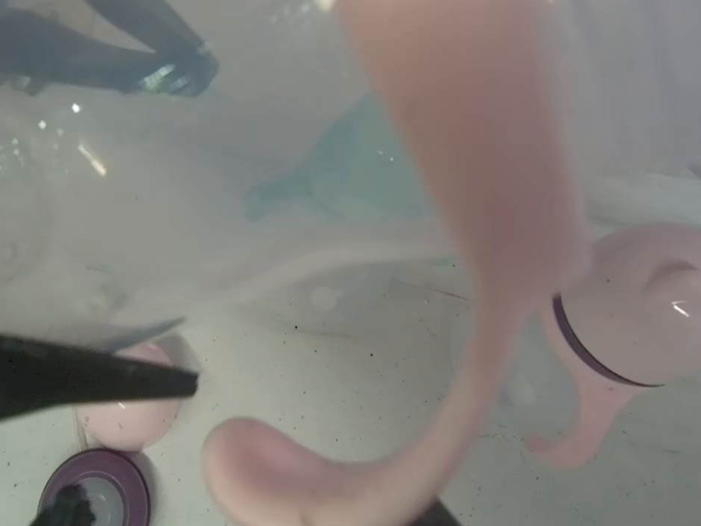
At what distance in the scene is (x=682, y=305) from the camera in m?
0.248

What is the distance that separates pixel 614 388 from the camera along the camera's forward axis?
286 millimetres

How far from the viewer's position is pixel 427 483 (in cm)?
9.0

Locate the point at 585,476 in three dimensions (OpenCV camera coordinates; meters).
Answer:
(0.154, 0.136, 0.406)

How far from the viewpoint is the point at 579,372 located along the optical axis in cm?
29.1

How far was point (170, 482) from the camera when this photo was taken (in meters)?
0.321

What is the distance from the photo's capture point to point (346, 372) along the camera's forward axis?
38.2 centimetres

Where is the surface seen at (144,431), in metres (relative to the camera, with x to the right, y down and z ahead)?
(-0.128, 0.097, 0.296)

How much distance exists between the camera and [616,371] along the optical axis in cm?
27.4

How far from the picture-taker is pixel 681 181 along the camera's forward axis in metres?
0.533

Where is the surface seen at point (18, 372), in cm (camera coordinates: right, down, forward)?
(-5.0, 1.6, 6.9)

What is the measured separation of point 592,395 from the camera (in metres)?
0.293
